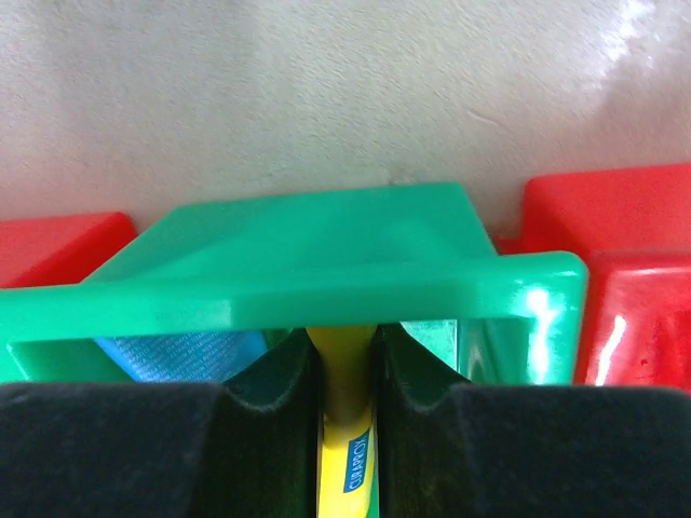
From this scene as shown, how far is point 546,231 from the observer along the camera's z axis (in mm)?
124

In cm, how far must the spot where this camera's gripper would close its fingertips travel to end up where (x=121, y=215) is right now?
9.1

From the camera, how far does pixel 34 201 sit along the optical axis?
0.512 ft

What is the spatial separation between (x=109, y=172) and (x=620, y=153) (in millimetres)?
172

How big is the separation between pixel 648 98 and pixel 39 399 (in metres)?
0.158

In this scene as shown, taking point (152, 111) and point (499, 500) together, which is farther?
point (152, 111)

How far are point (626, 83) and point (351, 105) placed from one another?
82 mm

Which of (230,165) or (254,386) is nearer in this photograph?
(254,386)

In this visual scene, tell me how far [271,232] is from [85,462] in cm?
9.1

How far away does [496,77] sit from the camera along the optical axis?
0.126m

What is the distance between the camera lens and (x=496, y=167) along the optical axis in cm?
13.8

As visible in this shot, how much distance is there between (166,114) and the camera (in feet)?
0.452

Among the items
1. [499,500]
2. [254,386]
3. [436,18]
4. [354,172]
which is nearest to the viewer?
[499,500]

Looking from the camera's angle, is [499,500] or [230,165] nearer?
[499,500]

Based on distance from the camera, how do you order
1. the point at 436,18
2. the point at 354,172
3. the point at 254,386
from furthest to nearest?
the point at 354,172 → the point at 436,18 → the point at 254,386

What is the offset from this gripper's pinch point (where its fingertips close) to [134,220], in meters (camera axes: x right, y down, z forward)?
(-0.080, -0.032, 0.008)

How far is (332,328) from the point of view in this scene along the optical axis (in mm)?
93

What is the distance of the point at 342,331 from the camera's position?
0.307ft

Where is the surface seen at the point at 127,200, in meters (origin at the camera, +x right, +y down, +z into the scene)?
(-0.082, -0.023, 0.153)

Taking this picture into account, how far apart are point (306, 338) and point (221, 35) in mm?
94

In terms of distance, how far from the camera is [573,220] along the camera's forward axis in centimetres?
11.1

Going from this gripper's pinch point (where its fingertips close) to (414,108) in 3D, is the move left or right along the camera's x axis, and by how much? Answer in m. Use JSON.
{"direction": "right", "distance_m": 0.020}

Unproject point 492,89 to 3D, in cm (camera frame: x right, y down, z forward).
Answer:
(4.2, -5.3, 12.7)

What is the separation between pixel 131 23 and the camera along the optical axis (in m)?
0.126

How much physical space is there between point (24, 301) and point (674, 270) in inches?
5.39

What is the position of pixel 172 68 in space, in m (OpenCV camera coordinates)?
(-0.056, -0.061, 0.131)
